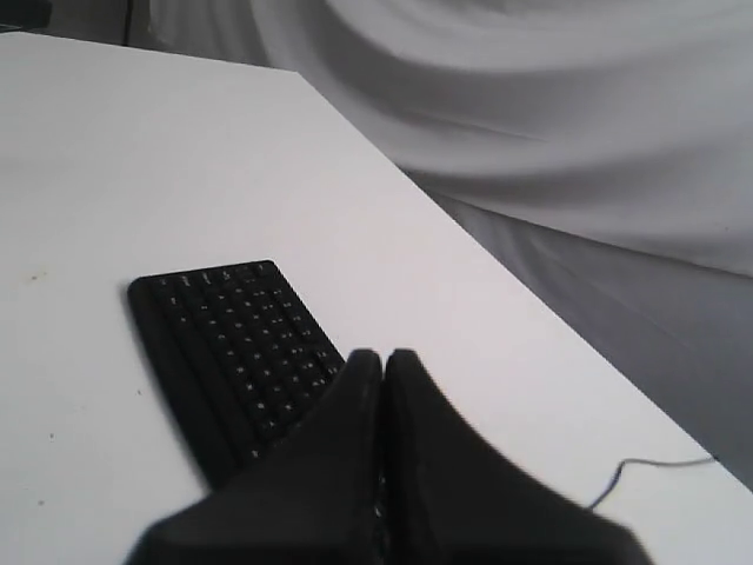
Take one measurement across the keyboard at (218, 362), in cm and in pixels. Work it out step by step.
True size ≈ 15.0 cm
Edge pixels: (163, 390), (312, 316)
Apparent size = √((312 − 163)² + (390 − 316)²) = 166 px
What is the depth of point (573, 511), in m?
0.061
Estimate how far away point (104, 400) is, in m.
0.424
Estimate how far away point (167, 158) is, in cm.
72.2
